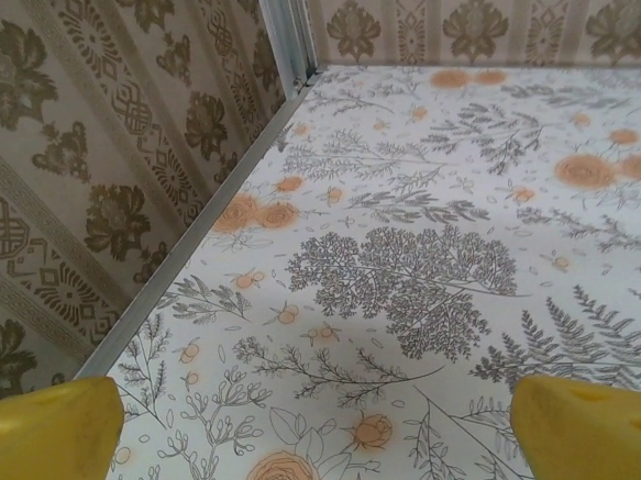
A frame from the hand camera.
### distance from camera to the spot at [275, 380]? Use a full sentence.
The camera is separated from the spot at [275, 380] by 0.260 metres.

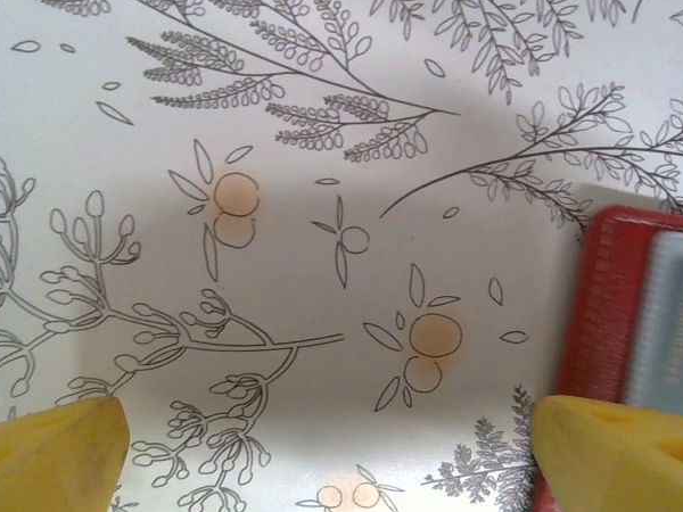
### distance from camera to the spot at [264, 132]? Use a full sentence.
The camera is separated from the spot at [264, 132] by 0.102 metres.

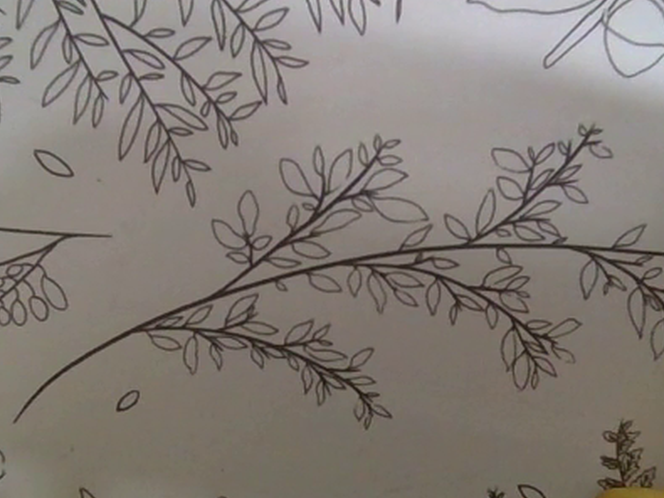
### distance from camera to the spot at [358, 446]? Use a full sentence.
The camera is separated from the spot at [358, 446] by 0.090 metres.

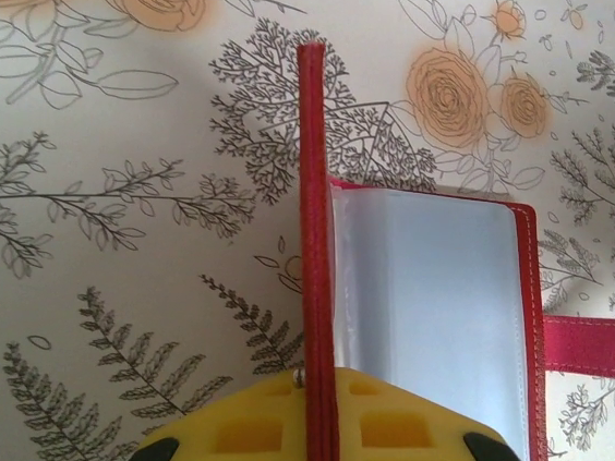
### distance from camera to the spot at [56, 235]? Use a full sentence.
The camera is separated from the spot at [56, 235] by 0.104 metres.

